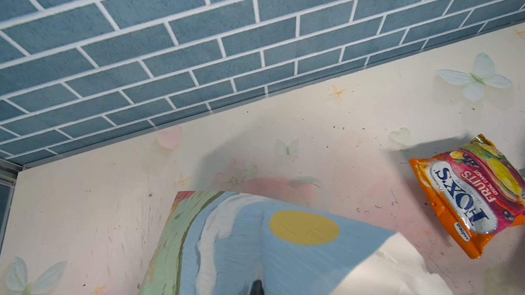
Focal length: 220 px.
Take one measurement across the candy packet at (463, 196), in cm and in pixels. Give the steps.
Physical size ≈ 12.7 cm
Edges: (436, 213), (513, 167)
Size in the image = √((513 - 436)² + (213 - 167)²) = 90 px
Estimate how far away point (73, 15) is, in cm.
27.0
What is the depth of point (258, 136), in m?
0.41
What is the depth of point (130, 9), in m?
0.28
